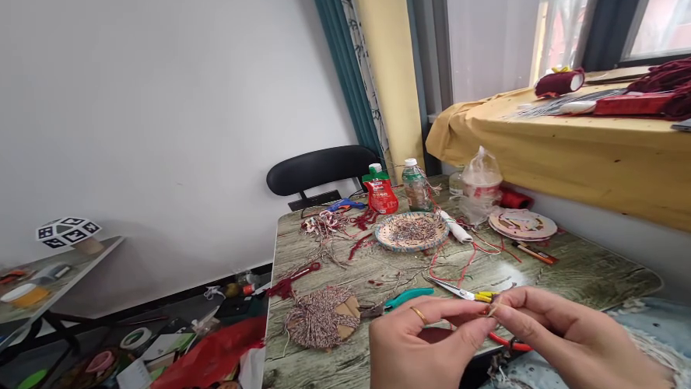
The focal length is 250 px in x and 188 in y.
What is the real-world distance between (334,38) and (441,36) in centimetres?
34.8

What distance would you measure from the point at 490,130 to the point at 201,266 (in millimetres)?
1740

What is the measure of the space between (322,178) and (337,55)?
62.4 cm

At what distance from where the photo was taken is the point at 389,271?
539 millimetres

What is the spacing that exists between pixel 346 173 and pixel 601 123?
908 millimetres

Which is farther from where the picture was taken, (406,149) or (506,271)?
(406,149)

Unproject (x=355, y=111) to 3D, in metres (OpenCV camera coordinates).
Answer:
(0.041, -0.430, 0.955)

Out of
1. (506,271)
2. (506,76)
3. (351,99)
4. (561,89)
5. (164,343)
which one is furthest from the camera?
(164,343)

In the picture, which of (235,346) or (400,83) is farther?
(235,346)

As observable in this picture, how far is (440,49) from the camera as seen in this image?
0.67 metres

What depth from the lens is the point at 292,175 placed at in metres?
1.03

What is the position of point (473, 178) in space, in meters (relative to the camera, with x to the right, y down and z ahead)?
(0.329, -0.055, 0.609)

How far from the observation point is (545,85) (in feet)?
2.07

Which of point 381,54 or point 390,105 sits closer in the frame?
point 381,54

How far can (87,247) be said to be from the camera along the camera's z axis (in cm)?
107.5

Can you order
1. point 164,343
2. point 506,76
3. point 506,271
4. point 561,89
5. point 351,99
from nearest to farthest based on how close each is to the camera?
1. point 506,271
2. point 561,89
3. point 506,76
4. point 351,99
5. point 164,343

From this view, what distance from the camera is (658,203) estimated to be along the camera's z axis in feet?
1.15

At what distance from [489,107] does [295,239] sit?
0.76m

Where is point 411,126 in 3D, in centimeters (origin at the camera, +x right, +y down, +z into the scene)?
(22.4, -30.7, 81.8)

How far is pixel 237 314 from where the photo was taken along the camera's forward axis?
118.1cm

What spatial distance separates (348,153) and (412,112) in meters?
0.36

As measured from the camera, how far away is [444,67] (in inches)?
27.06

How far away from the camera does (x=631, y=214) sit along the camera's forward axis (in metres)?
0.39
